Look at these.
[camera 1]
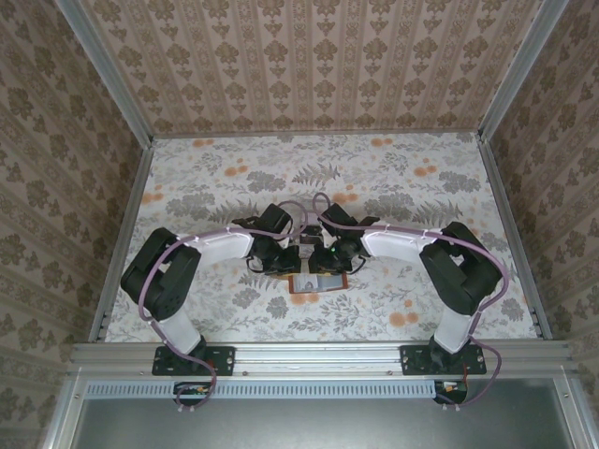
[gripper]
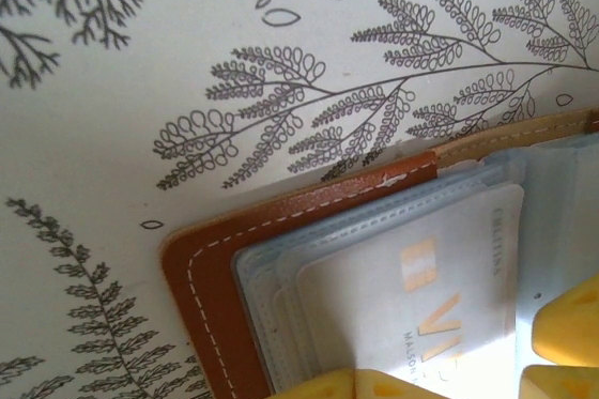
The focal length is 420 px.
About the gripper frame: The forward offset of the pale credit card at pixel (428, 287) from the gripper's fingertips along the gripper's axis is 0.9 cm.
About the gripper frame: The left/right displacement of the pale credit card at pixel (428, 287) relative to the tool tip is 1.6 cm to the right.
